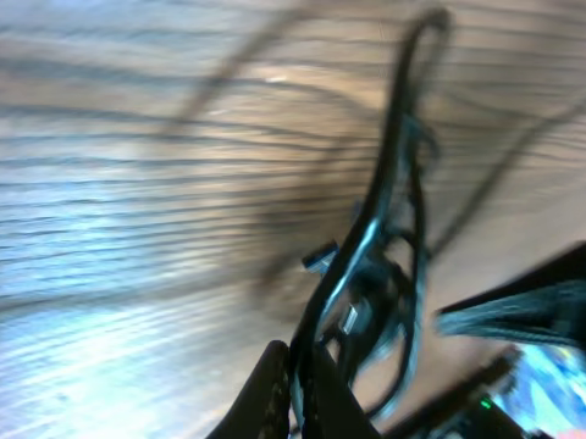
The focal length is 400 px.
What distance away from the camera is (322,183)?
0.151 m

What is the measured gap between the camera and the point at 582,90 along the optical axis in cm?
24.3

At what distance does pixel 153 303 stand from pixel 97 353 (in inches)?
0.96

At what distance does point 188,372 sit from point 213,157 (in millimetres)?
98

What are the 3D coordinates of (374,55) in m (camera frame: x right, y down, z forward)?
(0.027, -0.054, 0.131)

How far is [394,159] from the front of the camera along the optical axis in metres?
0.167

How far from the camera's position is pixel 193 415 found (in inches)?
7.40

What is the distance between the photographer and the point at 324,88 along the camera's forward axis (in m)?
0.126

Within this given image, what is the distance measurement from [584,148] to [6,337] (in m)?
0.370

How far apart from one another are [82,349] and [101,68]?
8.9cm

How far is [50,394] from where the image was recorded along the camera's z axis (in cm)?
13.1

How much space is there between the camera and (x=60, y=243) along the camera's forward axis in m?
0.105

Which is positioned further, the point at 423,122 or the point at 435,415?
the point at 435,415

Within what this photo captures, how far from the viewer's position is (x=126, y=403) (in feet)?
0.510

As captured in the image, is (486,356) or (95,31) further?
(486,356)

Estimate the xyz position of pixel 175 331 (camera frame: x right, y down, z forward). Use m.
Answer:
(-0.044, 0.042, 0.149)

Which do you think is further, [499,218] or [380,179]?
[499,218]
